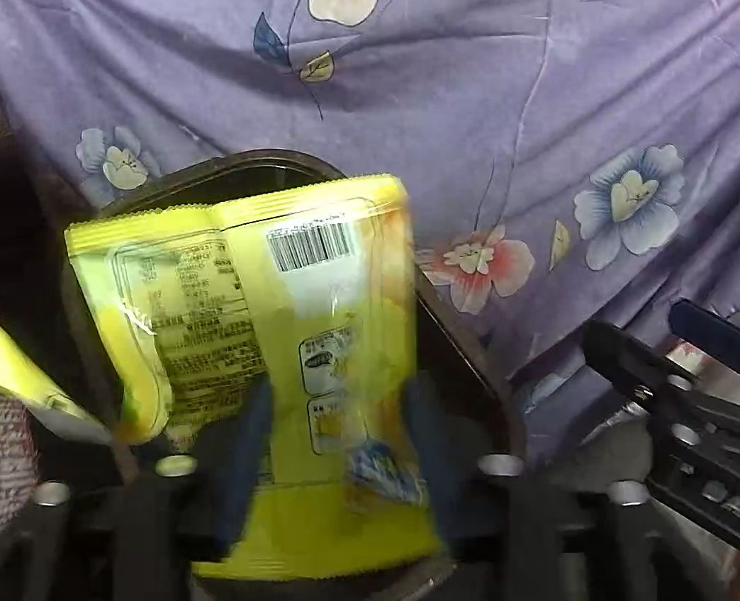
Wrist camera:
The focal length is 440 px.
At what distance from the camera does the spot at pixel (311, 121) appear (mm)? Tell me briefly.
Roughly 411 mm.
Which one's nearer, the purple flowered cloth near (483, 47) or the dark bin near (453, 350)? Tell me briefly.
The dark bin is in front.
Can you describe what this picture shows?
A gripper is at a yellow snack-style packet over a dark bin, with a purple flowered cloth behind it, part of another yellow item at the left and another black gripper-like device at the right.
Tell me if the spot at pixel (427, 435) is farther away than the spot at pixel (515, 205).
No.
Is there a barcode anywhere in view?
Yes, there is a barcode printed near the top of the package.
